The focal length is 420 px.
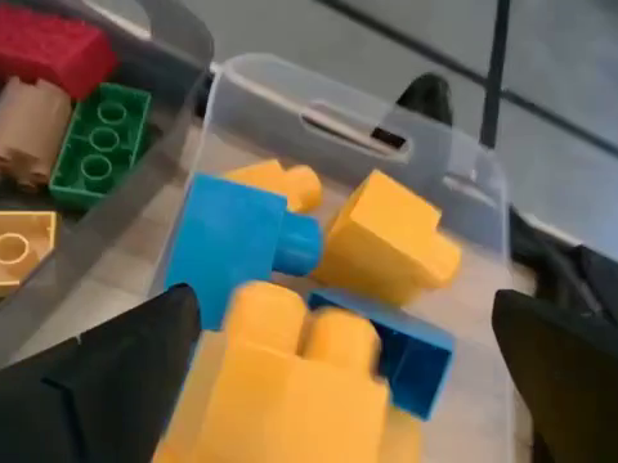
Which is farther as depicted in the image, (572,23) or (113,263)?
(572,23)

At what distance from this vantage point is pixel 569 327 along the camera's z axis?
82 mm

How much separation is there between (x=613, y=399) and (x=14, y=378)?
0.095 meters

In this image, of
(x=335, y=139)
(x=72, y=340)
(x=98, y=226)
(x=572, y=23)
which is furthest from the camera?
(x=572, y=23)

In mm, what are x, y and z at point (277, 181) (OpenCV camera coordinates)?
(-15, -24, 202)

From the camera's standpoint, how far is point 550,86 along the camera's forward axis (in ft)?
6.542

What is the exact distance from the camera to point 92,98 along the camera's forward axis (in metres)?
0.210

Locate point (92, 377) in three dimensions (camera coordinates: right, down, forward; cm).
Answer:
(-3.3, 2.2, 6.4)

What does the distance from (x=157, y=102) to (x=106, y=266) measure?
92mm

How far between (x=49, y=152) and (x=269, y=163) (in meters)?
0.101

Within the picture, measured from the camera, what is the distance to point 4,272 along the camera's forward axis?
0.173 meters

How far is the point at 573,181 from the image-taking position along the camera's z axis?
1.764 m

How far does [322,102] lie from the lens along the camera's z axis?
20.7 centimetres

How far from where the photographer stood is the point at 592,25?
2388mm

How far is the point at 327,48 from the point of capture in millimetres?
1572

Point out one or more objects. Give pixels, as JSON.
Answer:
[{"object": "yellow brick", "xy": [296, 373]}]

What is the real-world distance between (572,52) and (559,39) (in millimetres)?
96

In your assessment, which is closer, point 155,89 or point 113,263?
point 113,263
